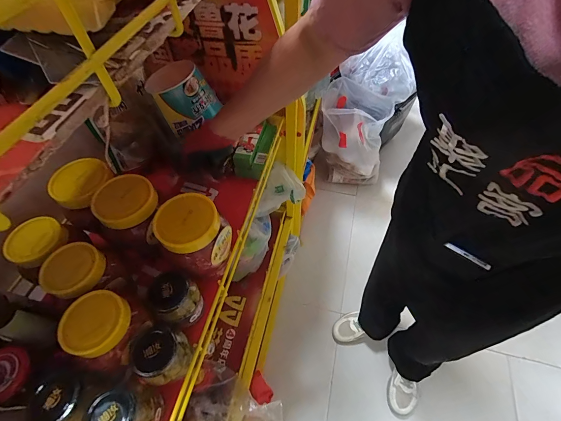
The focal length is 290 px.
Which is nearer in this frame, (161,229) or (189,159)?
(161,229)

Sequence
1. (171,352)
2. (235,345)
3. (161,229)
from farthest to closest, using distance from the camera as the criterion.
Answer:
(235,345)
(161,229)
(171,352)

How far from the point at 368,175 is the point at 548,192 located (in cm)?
120.1

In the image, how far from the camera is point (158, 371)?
360mm

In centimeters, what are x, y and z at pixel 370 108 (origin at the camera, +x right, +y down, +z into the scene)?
(39.2, -44.1, 123.6)

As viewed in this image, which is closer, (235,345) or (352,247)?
(235,345)

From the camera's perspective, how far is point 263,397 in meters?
0.912

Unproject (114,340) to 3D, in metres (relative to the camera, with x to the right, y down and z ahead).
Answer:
(-0.207, 0.163, 0.356)

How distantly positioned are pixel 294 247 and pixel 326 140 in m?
0.558

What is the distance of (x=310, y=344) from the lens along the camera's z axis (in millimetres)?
1123

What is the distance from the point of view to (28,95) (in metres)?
0.181

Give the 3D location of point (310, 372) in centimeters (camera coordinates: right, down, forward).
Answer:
(11.0, 58.9, 103.5)

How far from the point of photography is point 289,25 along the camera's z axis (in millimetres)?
542

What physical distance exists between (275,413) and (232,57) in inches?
30.78

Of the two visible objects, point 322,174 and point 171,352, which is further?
point 322,174

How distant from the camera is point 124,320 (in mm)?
367

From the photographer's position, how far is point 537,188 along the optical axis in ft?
0.795

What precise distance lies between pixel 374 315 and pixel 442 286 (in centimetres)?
44.9

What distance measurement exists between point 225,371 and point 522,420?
0.895m

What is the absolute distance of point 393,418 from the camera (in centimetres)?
90.8

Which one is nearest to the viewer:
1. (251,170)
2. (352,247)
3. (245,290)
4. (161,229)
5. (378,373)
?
(161,229)

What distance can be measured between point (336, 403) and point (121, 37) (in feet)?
3.695

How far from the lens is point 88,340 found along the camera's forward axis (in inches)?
13.67
